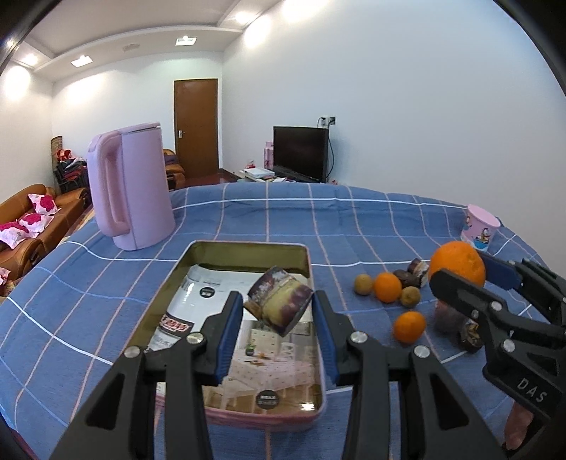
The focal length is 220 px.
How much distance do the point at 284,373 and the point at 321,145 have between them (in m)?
1.646

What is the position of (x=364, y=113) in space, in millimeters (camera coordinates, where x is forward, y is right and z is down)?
(1242, 624, -913)

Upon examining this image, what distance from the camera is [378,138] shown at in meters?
1.229

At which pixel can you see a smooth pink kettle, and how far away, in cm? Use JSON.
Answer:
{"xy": [133, 187], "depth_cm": 28.5}

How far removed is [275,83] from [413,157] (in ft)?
5.973

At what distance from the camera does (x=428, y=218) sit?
0.419 m

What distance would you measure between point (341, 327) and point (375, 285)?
18.1 centimetres

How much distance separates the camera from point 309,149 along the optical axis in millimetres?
1654

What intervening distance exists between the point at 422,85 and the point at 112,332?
62.46 inches

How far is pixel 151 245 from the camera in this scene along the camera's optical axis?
1.124 ft

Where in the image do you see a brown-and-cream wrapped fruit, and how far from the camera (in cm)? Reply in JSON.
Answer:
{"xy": [279, 306], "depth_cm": 10.7}

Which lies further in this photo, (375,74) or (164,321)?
(375,74)

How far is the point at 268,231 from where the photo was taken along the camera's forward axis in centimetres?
39.0

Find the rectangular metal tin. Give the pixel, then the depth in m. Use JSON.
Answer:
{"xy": [248, 247], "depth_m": 0.269}

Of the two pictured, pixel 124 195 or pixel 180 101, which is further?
pixel 180 101

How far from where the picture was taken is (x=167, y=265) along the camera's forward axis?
0.947 ft

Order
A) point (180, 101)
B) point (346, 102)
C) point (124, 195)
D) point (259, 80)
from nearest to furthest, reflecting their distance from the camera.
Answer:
1. point (124, 195)
2. point (346, 102)
3. point (259, 80)
4. point (180, 101)

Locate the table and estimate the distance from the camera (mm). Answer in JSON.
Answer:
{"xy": [106, 283], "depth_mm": 240}

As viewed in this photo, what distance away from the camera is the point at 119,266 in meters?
0.278

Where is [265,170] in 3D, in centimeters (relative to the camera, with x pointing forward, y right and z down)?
(226.4, -12.6, -78.4)

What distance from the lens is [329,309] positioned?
98 millimetres
